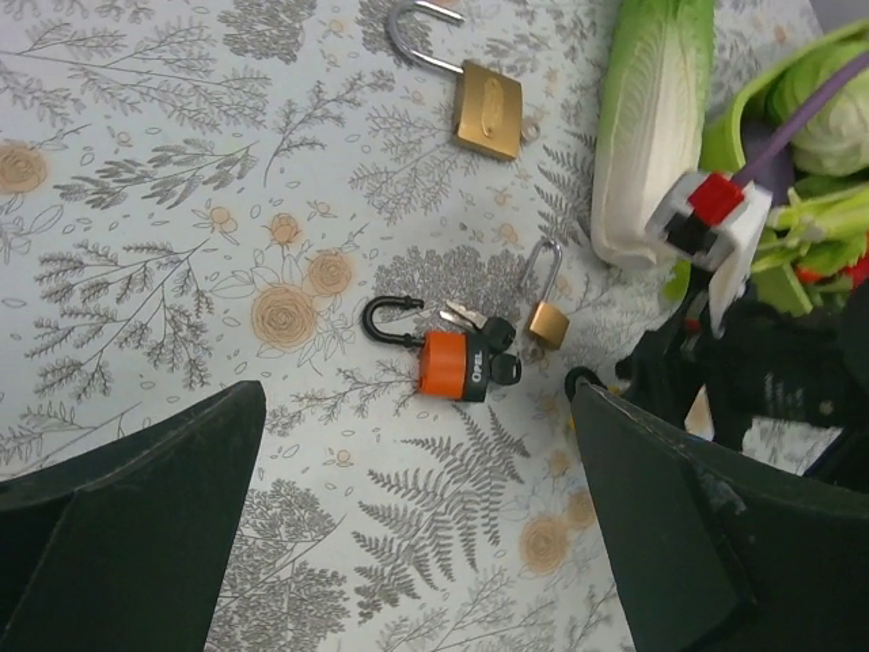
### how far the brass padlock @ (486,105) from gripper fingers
The gap is 31 cm.

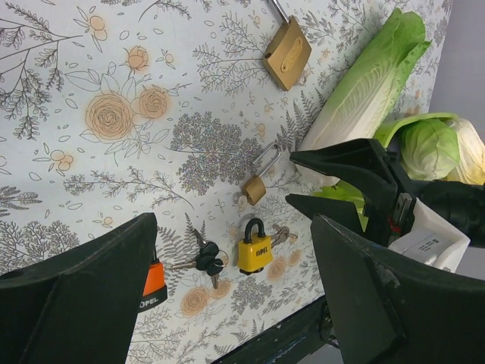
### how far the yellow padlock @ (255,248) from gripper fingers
The gap is 23 cm.

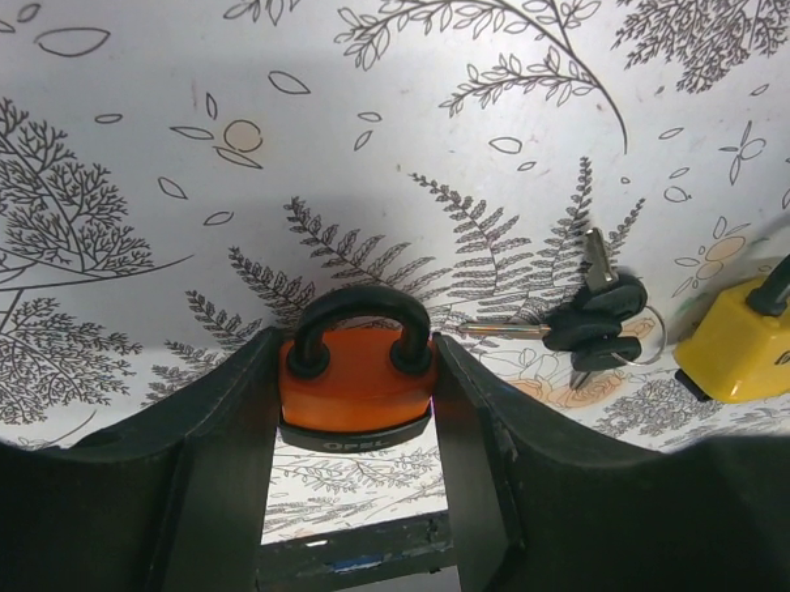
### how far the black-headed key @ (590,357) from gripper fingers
The gap is 8 cm.

